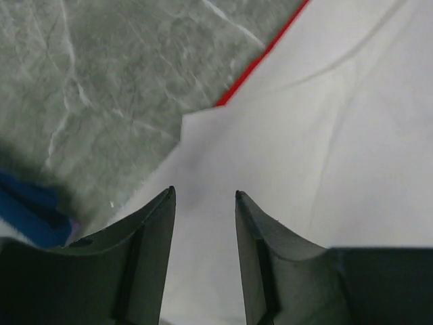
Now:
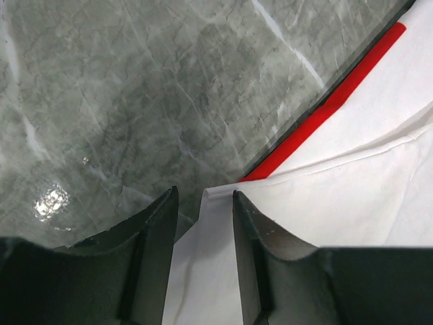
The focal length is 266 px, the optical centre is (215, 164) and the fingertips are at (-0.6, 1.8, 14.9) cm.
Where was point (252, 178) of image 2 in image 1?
[216, 108]
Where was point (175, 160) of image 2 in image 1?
[164, 102]
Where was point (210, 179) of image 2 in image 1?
[188, 112]
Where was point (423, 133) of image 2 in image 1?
[347, 66]
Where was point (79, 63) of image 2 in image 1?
[104, 51]
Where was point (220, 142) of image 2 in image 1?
[192, 89]
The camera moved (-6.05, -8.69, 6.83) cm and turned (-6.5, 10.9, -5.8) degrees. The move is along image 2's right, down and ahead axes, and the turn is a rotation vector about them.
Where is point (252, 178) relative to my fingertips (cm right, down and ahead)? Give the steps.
Same point in image 1: (216, 108)
Lens distortion: small
Corrected for the turn = (216, 108) rotated by (6.5, -10.9, 5.8) degrees = (172, 72)
Disparity in y = 72 − 178 = -106 px
Pixels from centre = 72 − 164 = -92 px
Depth = (focal length × move down − pixels from centre × move ahead) ÷ disparity = (266 × (-8.69) − (-92) × 6.83) ÷ (-106) = (-2311.54 − (-628.36)) ÷ (-106) = -1683.18 ÷ (-106) = 15.9 cm
Right of the camera = (x − centre x) × depth ÷ focal length = (252 − 215) × 15.9 ÷ 266 = 2.2 cm
Down from the camera = (y − centre y) × depth ÷ focal length = (178 − 164) × 15.9 ÷ 266 = 0.8 cm
From the fingertips = (right, down, depth) − fingertips = (2.2, 0.8, 15.9) − (-0.6, 1.8, 14.9) = (2.8, -1.0, 1.0) cm
Between the fingers? maybe
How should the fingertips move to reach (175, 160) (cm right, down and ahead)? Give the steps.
Same point in image 1: (164, 102)
Lens distortion: small
Corrected for the turn = (164, 102) rotated by (6.5, -10.9, 5.8) degrees = (115, 57)
Disparity in y = 57 − 160 = -103 px
Pixels from centre = 57 − 164 = -107 px
Depth = (focal length × move down − pixels from centre × move ahead) ÷ disparity = (266 × (-8.69) − (-107) × 6.83) ÷ (-103) = (-2311.54 − (-730.81)) ÷ (-103) = -1580.73 ÷ (-103) = 15.3 cm
Right of the camera = (x − centre x) × depth ÷ focal length = (175 − 215) × 15.3 ÷ 266 = -2.3 cm
Down from the camera = (y − centre y) × depth ÷ focal length = (160 − 164) × 15.3 ÷ 266 = -0.2 cm
From the fingertips = (right, down, depth) − fingertips = (-2.3, -0.2, 15.3) − (-0.6, 1.8, 14.9) = (-1.7, -2.0, 0.4) cm
Between the fingers? no
